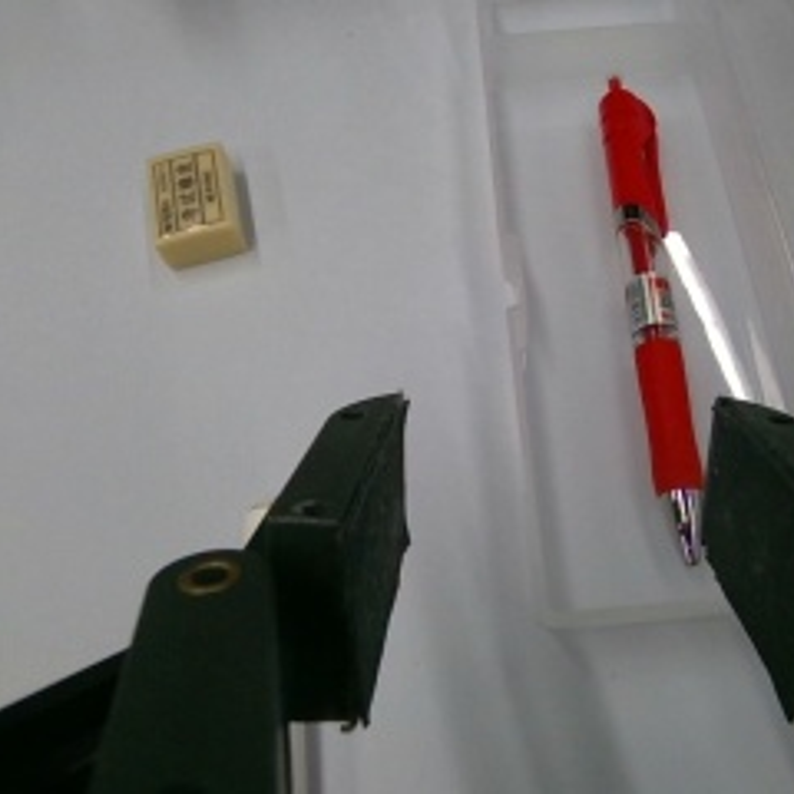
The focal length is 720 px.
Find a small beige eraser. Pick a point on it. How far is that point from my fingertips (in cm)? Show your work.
Where the fingertips would meet: at (542, 438), depth ≈ 11.2 cm
Small beige eraser: at (196, 216), depth ≈ 19.8 cm
Forward = object depth - fingertip depth = 19.8 - 11.2 = 8.6 cm
Right of the fingertips ≈ -8.8 cm
Down from the fingertips ≈ -5.6 cm
Distance = √(forward² + right² + down²) = √(8.6² + (-8.8)² + (-5.6)²) = 13.5 cm
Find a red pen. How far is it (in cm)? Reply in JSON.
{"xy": [623, 114], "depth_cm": 21.1}
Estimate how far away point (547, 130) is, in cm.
22.4
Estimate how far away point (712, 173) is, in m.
0.215
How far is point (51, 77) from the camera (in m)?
0.242
